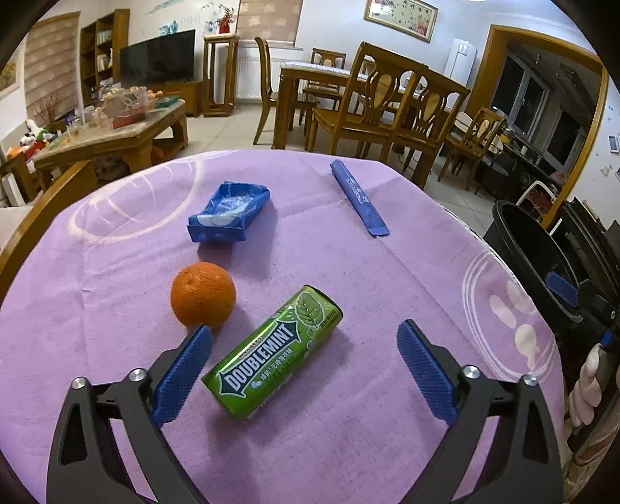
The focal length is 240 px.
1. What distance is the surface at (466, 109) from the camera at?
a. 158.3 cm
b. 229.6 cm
b.
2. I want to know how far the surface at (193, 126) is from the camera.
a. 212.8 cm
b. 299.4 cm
a.
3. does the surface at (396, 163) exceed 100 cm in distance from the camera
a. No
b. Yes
b.
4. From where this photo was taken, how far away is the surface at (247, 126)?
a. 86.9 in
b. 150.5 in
a.
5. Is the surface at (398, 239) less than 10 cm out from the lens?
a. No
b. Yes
a.
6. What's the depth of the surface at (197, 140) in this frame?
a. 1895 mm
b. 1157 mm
a.
